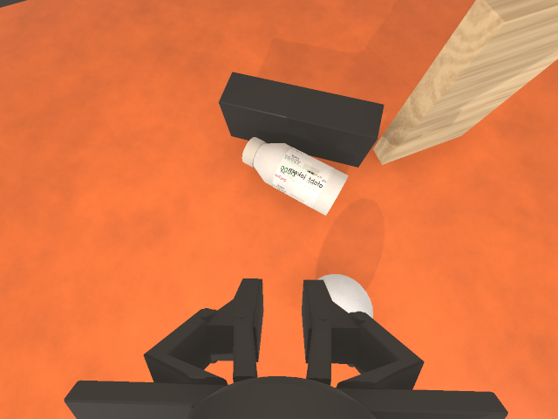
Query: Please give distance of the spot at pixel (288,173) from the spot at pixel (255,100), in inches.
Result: 3.1 inches
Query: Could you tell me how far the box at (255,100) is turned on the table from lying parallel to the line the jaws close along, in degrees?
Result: 15 deg
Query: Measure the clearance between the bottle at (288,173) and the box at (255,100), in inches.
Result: 0.4 inches
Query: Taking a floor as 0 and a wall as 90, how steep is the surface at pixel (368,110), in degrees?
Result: 0 deg
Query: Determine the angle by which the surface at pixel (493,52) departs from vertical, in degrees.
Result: 0 deg
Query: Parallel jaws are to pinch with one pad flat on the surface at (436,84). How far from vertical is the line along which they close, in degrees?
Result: 90 deg
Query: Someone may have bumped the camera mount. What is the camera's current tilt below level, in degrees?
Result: 73 deg
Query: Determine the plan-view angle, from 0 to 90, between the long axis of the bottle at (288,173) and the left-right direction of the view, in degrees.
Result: 31 deg
